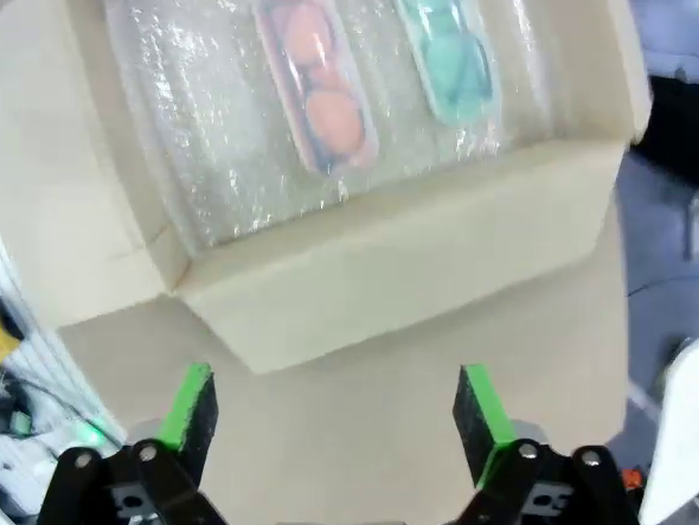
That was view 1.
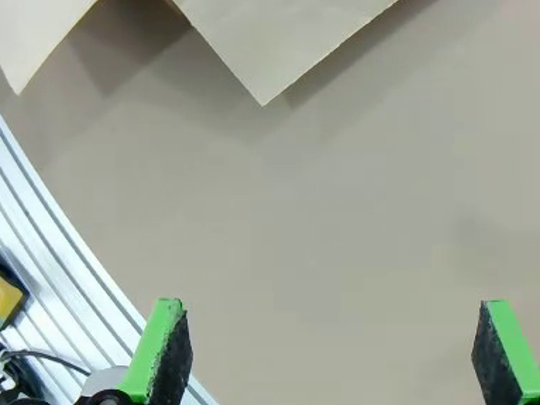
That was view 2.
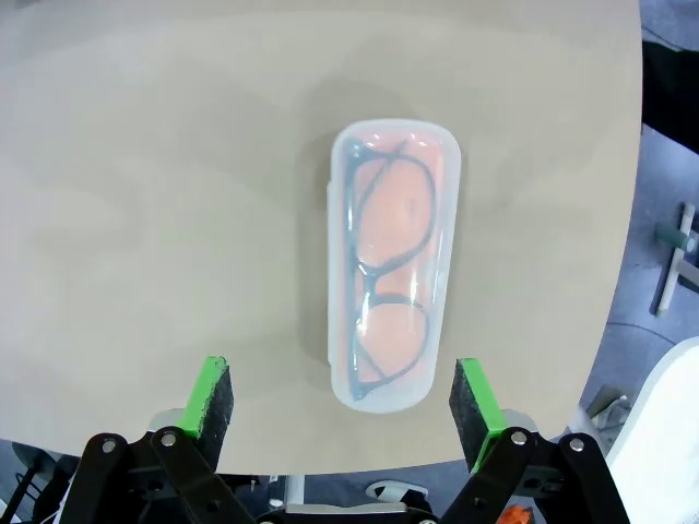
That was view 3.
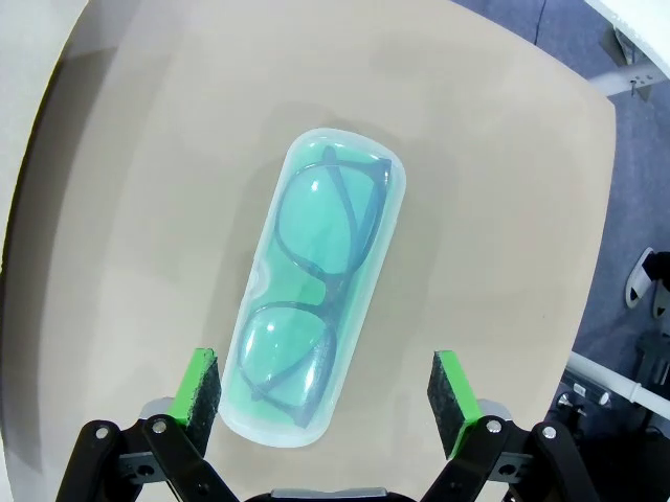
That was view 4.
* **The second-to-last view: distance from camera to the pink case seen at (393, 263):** 8.5 inches
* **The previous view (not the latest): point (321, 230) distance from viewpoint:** 8.1 inches
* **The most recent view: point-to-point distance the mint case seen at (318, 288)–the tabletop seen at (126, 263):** 4.2 inches
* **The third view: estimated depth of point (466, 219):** 8.2 inches
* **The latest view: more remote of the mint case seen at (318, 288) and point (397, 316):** point (397, 316)
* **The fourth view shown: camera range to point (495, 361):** 8.9 inches
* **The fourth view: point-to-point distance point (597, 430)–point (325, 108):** 71.4 inches
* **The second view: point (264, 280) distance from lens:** 15.7 inches
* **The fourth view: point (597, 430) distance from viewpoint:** 50.4 inches
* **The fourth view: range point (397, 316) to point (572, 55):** 59.1 inches
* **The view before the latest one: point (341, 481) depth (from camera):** 60.2 inches
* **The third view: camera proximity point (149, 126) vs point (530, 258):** point (149, 126)
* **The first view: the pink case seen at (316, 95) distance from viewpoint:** 12.8 inches
